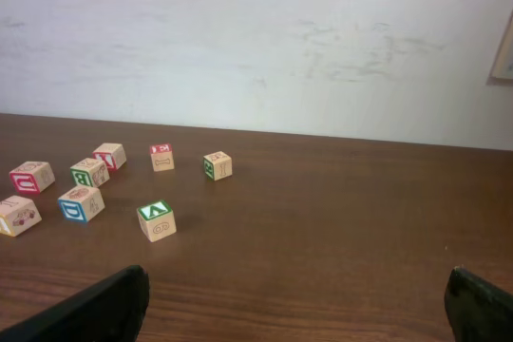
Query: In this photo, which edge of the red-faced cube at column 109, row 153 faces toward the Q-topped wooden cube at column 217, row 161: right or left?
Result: Right
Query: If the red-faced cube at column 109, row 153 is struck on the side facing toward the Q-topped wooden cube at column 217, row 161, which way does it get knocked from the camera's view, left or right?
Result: Left
